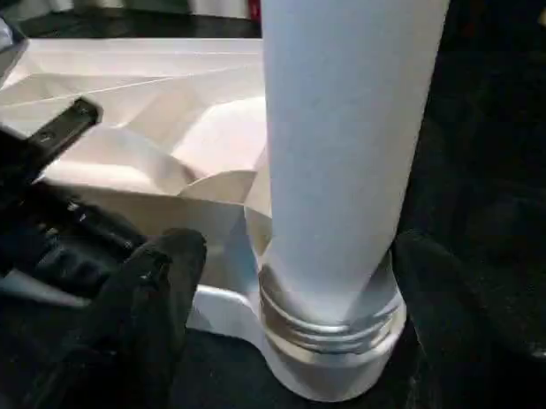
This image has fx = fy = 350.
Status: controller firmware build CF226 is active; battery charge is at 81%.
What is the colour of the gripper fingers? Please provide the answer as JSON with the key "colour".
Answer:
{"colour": "black"}
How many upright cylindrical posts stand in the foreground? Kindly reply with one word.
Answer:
One
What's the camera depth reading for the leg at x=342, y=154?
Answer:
approximately 75 mm
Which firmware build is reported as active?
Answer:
Build CF226
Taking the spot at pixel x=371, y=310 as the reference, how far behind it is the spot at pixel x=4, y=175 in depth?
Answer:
approximately 49 mm
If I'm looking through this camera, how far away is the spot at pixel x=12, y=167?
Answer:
approximately 154 mm
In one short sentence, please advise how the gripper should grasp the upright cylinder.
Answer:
Close the fingers evenly on opposite sides of the cylinder and keep it upright.
